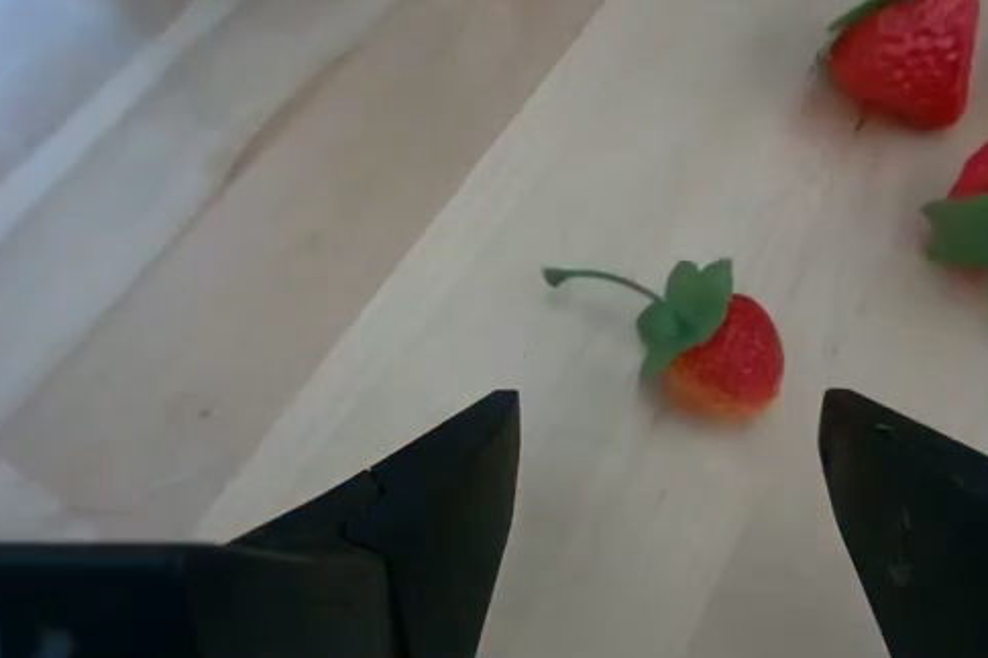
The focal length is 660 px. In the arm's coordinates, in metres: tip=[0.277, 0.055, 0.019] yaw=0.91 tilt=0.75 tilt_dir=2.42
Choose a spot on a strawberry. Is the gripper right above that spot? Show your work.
Strawberry: at (707, 333)
Where the gripper would land: (636, 455)
Error right in the picture ≈ 0.013 m
Error up in the picture ≈ 0.021 m
Picture right, in the arm's axes = (cos(yaw), sin(yaw)) = (cos(0.91), sin(0.91)) = (0.614, 0.790)
Picture up, in the arm's axes = (-sin(yaw), cos(yaw)) = (-0.790, 0.614)
Move = error right × picture right + error up × picture up = 0.013 × (0.614, 0.790) + 0.021 × (-0.790, 0.614) = (-0.009, 0.023) m
Target = tip + move = (0.277, 0.055) + (-0.009, 0.023) = (0.268, 0.078) m
Length of the move = √((-0.009)² + 0.023²) = 0.025 m
Lined up (within 0.02 m)? 0.025 ≥ 0.02, so no
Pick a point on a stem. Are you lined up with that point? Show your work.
Stem: at (555, 273)
Where the gripper would land: (636, 455)
Error right in the picture ≈ -0.018 m
Error up in the picture ≈ 0.039 m
Picture right, in the arm's axes = (cos(yaw), sin(yaw)) = (cos(0.91), sin(0.91)) = (0.614, 0.790)
Picture up, in the arm's axes = (-sin(yaw), cos(yaw)) = (-0.790, 0.614)
Move = error right × picture right + error up × picture up = -0.018 × (0.614, 0.790) + 0.039 × (-0.790, 0.614) = (-0.042, 0.010) m
Target = tip + move = (0.277, 0.055) + (-0.042, 0.010) = (0.235, 0.065) m
Length of the move = √((-0.042)² + 0.010²) = 0.043 m
Lined up (within 0.02 m)? 0.043 ≥ 0.02, so no
